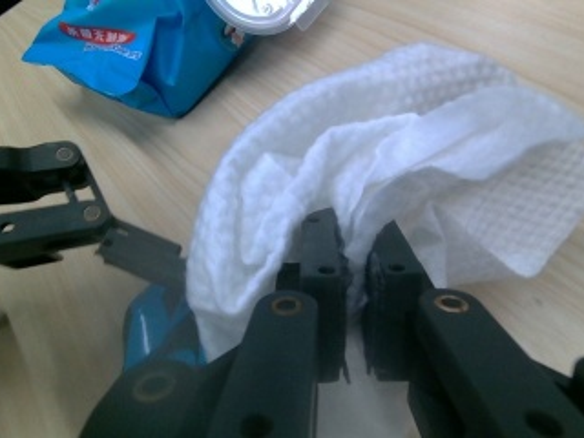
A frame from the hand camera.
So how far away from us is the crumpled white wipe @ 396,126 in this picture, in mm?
91 millimetres
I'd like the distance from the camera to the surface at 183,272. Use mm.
136 millimetres
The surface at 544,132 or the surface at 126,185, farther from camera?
the surface at 126,185
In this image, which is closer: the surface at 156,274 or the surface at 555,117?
the surface at 555,117
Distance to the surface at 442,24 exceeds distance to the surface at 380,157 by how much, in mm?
125 millimetres
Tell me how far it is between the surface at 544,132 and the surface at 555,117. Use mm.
4 millimetres
